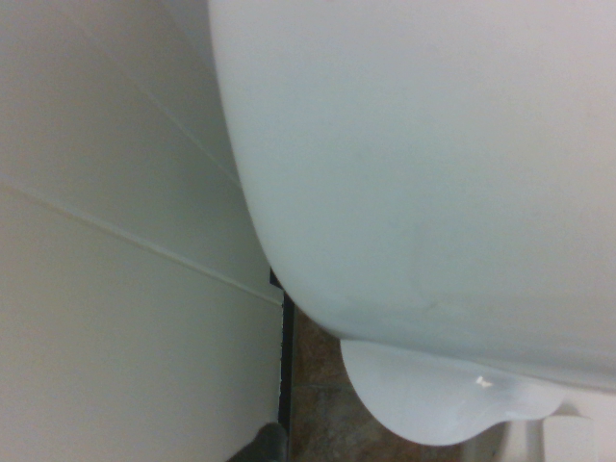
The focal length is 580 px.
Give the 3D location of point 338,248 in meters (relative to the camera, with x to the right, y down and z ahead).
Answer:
(0.008, 0.006, 0.156)

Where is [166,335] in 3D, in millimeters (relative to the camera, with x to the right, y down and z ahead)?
(-124, 95, 507)

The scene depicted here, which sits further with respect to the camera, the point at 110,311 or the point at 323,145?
the point at 110,311

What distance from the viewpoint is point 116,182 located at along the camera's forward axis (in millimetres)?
459

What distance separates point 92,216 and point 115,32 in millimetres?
167

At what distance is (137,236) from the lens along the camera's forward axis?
0.479 metres

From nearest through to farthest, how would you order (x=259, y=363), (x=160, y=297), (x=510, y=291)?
(x=510, y=291) < (x=160, y=297) < (x=259, y=363)

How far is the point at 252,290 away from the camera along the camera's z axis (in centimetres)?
75.6

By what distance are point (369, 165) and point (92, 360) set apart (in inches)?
12.32

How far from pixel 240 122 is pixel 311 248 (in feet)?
0.143

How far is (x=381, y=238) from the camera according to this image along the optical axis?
0.152 metres

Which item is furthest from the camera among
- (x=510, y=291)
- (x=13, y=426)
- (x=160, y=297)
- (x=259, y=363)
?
(x=259, y=363)

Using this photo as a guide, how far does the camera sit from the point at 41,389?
0.346 meters

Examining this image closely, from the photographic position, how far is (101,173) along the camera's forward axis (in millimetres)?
439

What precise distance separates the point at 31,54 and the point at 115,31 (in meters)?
0.119

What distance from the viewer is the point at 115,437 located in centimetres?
41.3

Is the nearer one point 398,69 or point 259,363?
point 398,69

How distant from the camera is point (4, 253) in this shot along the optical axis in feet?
1.088

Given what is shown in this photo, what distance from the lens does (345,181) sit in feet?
0.512

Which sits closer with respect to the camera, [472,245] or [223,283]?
[472,245]

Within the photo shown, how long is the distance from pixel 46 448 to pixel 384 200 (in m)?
0.291

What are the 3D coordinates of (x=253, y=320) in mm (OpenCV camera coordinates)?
(-72, 123, 751)

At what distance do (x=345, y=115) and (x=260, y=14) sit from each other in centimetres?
4.1
